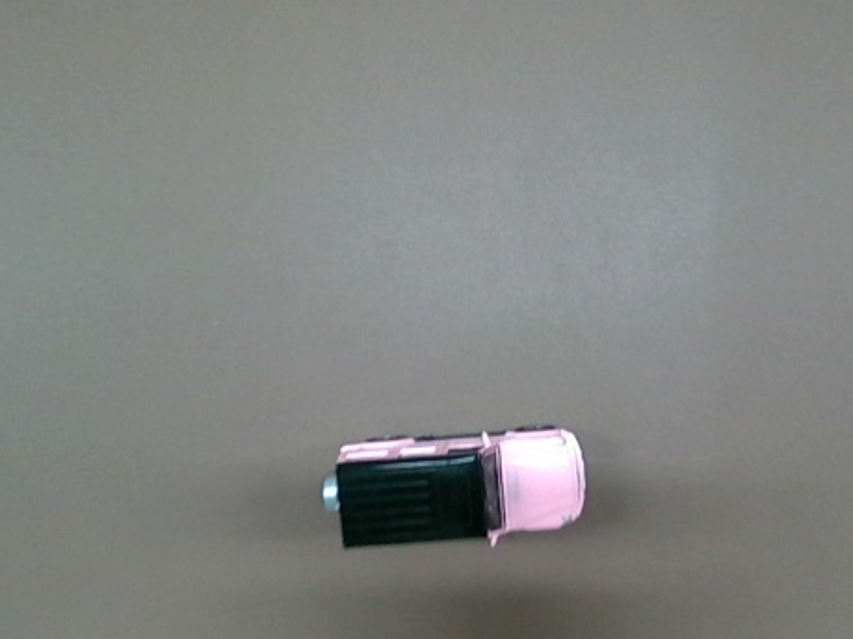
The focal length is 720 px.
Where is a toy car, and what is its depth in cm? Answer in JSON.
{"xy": [489, 485], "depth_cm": 34.9}
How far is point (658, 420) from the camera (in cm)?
38.7
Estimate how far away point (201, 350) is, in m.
0.384
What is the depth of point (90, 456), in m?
0.388
